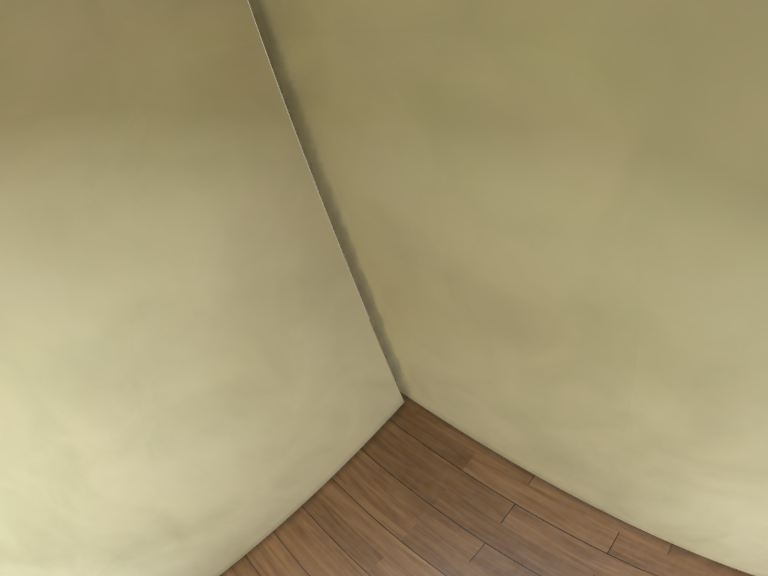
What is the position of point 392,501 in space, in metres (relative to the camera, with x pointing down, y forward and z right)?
(1.089, 1.420, 0.043)

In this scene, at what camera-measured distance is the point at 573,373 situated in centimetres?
72.8

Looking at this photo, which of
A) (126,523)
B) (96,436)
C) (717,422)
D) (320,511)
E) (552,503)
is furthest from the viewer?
(320,511)

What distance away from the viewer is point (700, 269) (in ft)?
1.139

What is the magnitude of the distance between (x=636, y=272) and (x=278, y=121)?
0.924 metres

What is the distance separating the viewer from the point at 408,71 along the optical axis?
524mm

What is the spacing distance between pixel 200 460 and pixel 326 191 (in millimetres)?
1065

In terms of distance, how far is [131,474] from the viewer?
29.18 inches

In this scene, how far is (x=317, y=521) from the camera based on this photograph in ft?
4.593

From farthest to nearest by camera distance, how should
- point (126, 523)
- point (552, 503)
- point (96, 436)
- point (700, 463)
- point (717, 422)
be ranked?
point (552, 503) > point (126, 523) > point (96, 436) > point (700, 463) > point (717, 422)

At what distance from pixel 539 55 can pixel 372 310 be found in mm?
1157

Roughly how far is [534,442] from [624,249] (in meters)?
0.977

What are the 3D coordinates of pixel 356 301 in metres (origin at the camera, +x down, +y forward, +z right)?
(0.053, 1.275, -0.108)

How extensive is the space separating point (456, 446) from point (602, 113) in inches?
64.59

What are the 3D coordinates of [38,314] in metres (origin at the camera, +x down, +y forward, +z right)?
(0.064, 0.468, -0.836)

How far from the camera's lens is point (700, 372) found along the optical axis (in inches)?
16.64

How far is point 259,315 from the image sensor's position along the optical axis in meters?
0.975

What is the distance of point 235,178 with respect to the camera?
775 mm

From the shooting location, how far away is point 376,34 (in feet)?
1.647

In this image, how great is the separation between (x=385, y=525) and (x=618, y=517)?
1161 millimetres

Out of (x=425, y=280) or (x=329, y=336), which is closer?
(x=425, y=280)

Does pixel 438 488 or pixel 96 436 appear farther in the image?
pixel 438 488
